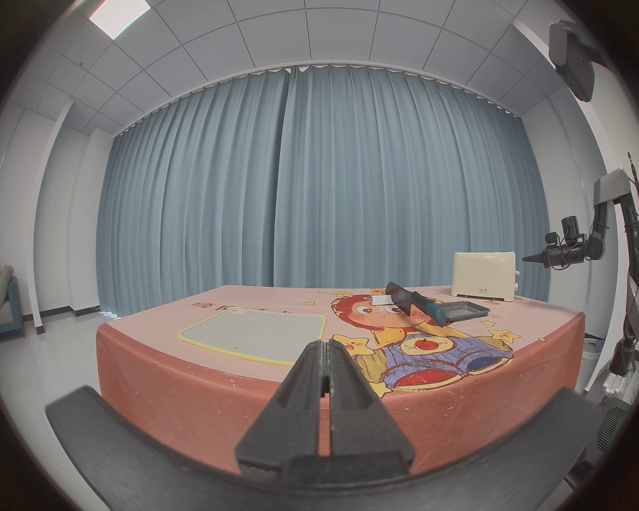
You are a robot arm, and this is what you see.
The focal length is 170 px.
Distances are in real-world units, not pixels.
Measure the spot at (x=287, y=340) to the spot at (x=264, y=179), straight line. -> approximately 1254 mm
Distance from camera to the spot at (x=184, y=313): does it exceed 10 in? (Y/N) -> Y
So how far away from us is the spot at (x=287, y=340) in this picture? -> approximately 272 mm
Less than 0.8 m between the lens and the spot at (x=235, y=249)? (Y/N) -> N
